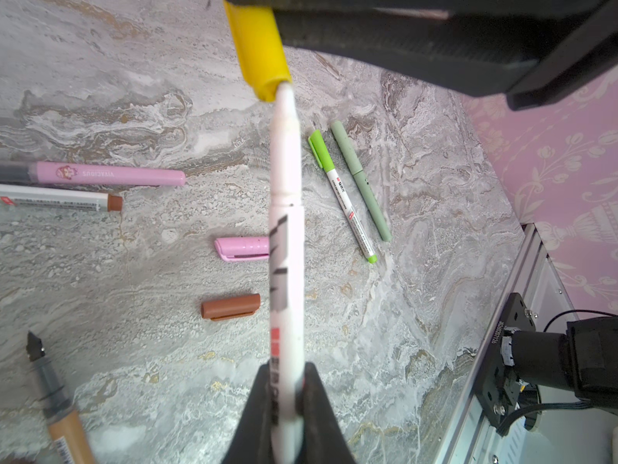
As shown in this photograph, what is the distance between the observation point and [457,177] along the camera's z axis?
0.44m

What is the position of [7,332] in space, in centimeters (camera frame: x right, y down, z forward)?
(-15.7, 4.9, 12.4)

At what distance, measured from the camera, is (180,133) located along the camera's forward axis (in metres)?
0.20

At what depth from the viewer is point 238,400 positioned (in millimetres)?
183

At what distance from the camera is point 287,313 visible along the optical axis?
0.250 ft

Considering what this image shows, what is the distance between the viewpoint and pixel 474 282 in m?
0.40

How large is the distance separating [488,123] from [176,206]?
62.9 centimetres

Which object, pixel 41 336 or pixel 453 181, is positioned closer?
pixel 41 336

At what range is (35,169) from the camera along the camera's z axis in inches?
5.29

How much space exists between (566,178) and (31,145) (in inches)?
29.72

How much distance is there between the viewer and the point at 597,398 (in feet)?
0.99

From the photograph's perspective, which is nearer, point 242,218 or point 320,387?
point 320,387

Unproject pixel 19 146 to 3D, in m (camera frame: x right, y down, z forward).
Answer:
(-0.172, -0.047, 0.141)

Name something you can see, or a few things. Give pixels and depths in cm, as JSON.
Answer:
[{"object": "white-barrelled pen", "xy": [284, 241], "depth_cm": 7.4}, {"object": "capped bright green pen", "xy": [343, 197], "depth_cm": 27.1}, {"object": "yellow pen cap", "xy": [260, 47], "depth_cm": 6.7}, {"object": "loose brown cap", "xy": [230, 306], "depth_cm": 18.3}, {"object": "marble table", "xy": [41, 79], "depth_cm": 15.2}, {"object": "tan pen", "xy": [61, 417], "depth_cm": 12.3}]

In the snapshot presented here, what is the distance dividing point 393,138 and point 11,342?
397 mm

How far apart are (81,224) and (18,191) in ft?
0.10

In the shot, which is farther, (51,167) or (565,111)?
(565,111)

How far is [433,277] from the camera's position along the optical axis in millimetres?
346
